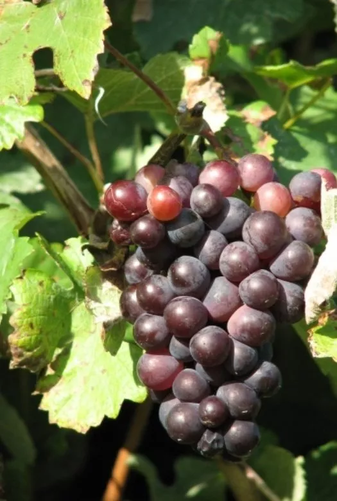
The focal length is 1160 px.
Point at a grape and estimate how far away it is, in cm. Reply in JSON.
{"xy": [251, 325], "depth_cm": 36.8}
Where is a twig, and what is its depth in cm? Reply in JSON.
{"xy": [56, 180], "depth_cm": 45.8}
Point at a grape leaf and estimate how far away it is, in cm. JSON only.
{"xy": [92, 377], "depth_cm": 41.9}
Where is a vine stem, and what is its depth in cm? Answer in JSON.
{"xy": [142, 77], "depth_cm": 44.1}
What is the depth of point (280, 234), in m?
0.370
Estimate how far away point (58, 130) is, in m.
0.556
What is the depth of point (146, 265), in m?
0.382
